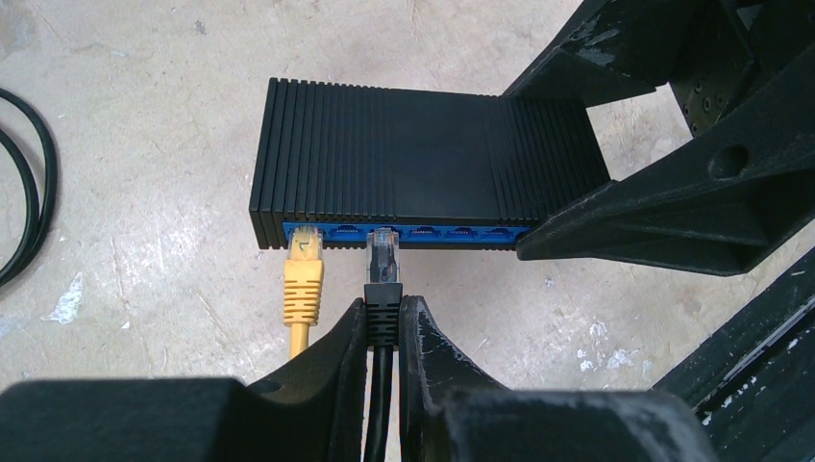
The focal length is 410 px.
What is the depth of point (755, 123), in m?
0.098
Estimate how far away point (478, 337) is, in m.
0.266
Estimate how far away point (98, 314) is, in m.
0.238
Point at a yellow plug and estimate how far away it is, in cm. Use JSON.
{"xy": [304, 264], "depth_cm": 14.2}
